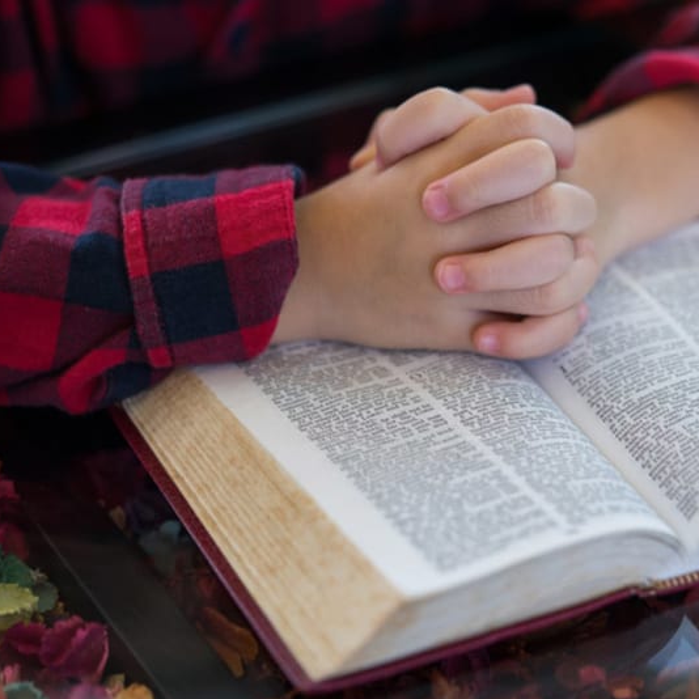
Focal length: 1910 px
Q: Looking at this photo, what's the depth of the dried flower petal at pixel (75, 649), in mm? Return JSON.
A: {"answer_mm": 671}
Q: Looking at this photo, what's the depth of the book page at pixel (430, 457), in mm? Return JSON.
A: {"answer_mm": 683}
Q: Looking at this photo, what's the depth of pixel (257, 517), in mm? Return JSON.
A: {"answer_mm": 676}
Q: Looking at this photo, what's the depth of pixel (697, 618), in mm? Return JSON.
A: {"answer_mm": 692}
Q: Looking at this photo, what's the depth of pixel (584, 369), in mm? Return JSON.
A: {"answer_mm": 738}
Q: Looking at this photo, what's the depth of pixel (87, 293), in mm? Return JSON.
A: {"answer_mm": 712}
